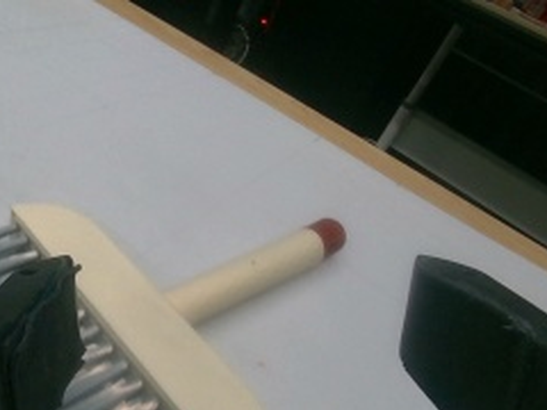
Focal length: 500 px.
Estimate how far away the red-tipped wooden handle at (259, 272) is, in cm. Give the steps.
Actual size ≈ 2.1 cm
Endpoints: (250, 253), (268, 289)
Size in the image = √((268 − 250)² + (289 − 253)²) = 40 px
Depth = focal length × actual size ÷ size in the image = 500 × 2.1 ÷ 40 = 26.2 cm
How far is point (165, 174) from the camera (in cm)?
32.3
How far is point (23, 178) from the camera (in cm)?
27.8
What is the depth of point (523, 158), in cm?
143.3
